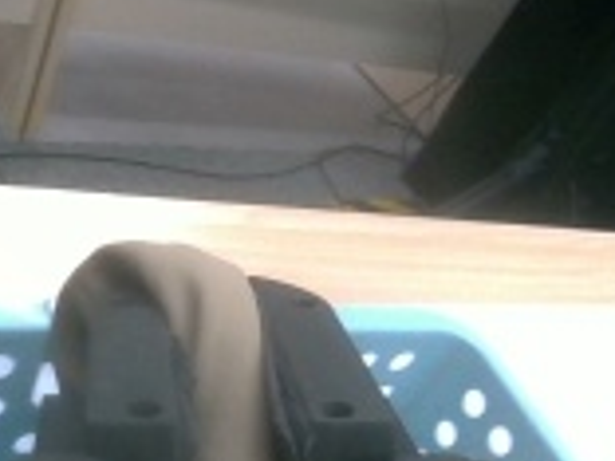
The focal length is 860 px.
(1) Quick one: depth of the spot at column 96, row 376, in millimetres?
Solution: 84 mm
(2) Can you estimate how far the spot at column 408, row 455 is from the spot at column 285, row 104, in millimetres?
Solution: 2101 mm
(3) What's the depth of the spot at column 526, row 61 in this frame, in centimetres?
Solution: 164.9 cm
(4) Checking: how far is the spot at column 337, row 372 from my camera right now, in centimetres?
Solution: 8.9 cm
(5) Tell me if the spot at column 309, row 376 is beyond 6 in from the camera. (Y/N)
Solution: N
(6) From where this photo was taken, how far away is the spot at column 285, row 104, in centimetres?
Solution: 215.6 cm
